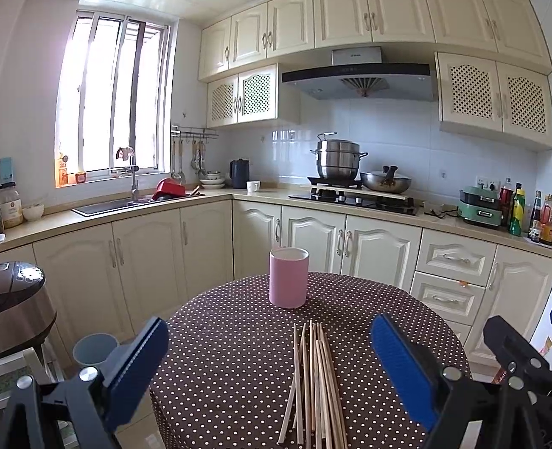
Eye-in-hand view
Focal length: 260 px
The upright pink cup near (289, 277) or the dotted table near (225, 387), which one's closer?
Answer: the dotted table
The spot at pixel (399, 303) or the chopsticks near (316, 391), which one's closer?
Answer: the chopsticks near (316, 391)
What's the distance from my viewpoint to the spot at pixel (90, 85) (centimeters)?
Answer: 133 centimeters
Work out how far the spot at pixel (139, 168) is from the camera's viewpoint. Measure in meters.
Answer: 1.86 meters
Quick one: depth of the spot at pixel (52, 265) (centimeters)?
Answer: 85 centimeters
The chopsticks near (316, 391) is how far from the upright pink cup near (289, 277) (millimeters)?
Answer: 255 millimeters
